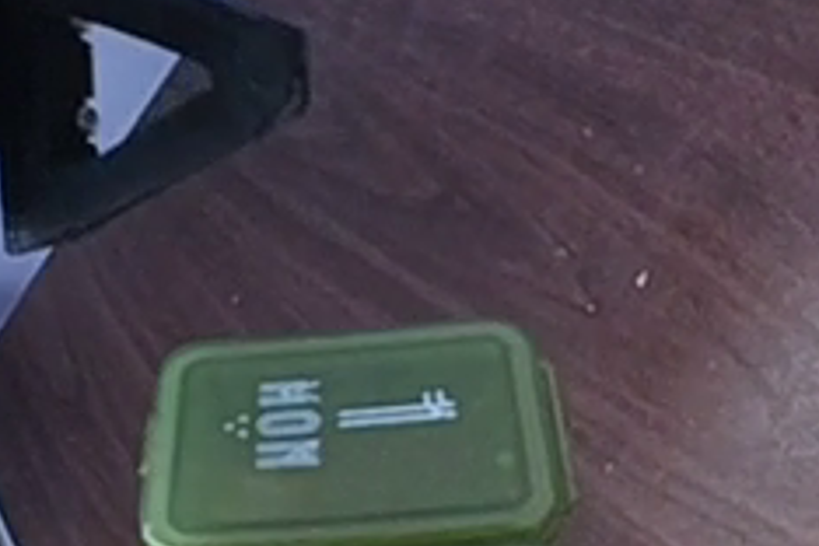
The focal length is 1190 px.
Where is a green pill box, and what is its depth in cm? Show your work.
Position in the image: (407, 439)
Endpoints: (149, 458), (561, 428)
Size in pixels = sqrt((561 - 149)**2 + (458 - 428)**2) = 413 px
Physical size ~ 4.1 cm
Distance from the camera = focal length * physical size / size in pixels = 1190 * 4.1 / 413 = 11.8 cm
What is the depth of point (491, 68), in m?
0.506
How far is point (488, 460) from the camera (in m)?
0.110
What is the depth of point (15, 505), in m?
0.599
